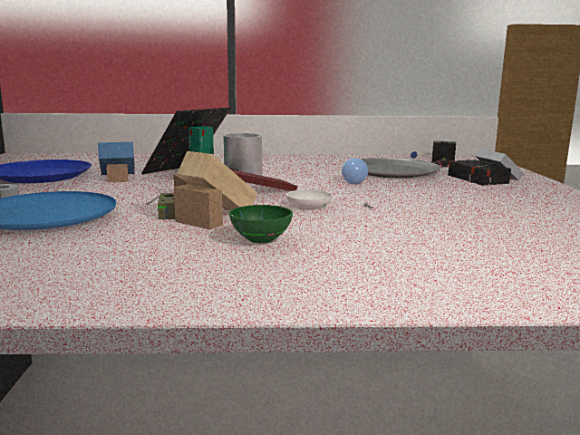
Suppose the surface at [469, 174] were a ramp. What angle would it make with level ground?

90 deg

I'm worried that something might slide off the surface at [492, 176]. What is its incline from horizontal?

90 deg

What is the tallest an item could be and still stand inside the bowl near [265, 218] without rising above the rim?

0.037 metres

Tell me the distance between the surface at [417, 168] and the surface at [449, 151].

0.149 metres

